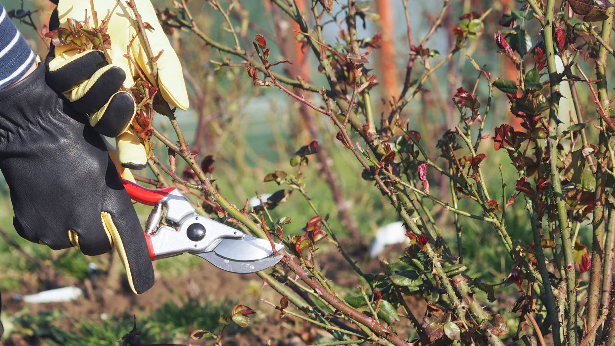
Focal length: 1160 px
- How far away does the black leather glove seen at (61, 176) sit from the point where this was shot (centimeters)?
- ~90.3 centimeters
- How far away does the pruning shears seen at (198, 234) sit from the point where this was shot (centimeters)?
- ~93.7 centimeters
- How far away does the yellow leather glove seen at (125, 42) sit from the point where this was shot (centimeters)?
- ~94.4 centimeters
